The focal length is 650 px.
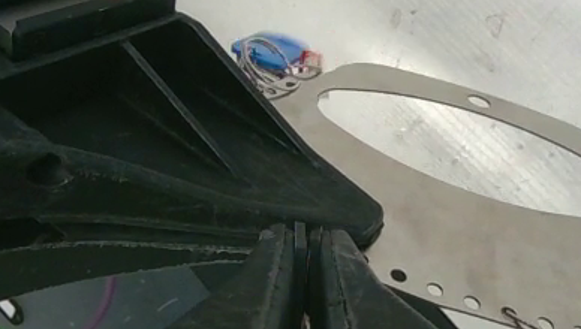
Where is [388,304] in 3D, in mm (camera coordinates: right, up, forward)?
(14, -20, 93)

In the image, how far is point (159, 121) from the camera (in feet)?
0.54

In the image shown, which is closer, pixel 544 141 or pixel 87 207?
pixel 87 207

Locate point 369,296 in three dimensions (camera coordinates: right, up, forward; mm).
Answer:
(12, -20, 97)

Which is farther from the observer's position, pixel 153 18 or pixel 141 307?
pixel 141 307

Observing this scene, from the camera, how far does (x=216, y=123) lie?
173 mm

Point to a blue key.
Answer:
(283, 42)

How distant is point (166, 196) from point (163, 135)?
0.88 inches

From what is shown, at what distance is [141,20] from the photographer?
6.79 inches

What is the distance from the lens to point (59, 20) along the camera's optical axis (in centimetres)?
15.2

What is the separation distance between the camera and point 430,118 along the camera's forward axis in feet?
1.27

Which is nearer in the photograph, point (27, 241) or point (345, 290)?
point (345, 290)

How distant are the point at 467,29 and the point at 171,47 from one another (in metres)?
0.24

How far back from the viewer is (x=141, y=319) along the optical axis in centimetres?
53.3

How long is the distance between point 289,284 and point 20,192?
0.216 feet

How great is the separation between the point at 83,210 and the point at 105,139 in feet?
0.07

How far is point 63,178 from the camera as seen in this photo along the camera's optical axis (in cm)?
13.9

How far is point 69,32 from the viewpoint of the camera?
0.15 metres
